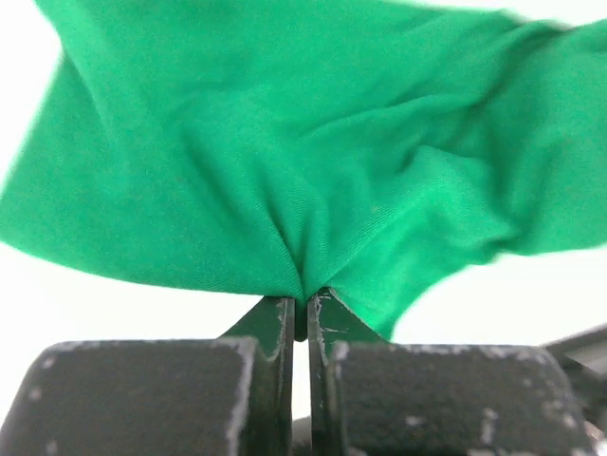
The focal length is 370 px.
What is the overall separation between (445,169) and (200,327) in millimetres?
179

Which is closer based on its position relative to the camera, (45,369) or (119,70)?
(45,369)

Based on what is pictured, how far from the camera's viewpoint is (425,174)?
8.39 inches

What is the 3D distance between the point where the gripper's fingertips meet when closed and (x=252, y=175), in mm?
55

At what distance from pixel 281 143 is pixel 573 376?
0.35 m

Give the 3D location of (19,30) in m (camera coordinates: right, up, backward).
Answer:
(-0.144, 0.100, -0.185)

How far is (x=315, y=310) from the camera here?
0.318 feet

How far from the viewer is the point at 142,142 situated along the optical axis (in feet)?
0.60

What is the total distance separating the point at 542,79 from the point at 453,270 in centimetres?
13.0

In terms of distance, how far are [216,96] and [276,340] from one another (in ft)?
0.51

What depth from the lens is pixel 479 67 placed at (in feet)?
0.78

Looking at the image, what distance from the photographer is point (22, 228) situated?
17.6 centimetres

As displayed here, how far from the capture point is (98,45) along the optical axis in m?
0.18

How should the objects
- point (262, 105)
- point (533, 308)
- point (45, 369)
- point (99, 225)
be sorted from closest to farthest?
point (45, 369) → point (99, 225) → point (262, 105) → point (533, 308)

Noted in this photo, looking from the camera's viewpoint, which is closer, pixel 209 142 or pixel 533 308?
pixel 209 142

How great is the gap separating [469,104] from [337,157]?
0.327 feet

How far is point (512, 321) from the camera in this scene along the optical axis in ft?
1.02

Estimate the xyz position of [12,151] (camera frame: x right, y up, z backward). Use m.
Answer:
(-0.154, 0.041, -0.192)

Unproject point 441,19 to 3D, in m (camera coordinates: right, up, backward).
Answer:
(0.085, 0.133, -0.231)

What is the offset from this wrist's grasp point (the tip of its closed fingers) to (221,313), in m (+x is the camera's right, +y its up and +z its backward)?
(-0.053, -0.035, -0.087)

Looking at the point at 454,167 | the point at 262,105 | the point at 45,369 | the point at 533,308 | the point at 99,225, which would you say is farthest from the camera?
the point at 533,308

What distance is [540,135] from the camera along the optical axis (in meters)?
0.22

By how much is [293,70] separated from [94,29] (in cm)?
10.0

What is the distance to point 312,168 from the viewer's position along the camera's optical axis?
202 millimetres

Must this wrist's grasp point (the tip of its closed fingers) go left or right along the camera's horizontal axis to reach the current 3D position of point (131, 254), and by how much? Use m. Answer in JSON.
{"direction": "left", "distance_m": 0.082}

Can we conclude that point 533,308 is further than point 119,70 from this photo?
Yes

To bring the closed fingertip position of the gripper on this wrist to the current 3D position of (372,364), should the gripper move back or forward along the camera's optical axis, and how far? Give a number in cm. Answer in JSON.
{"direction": "back", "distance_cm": 11.7}
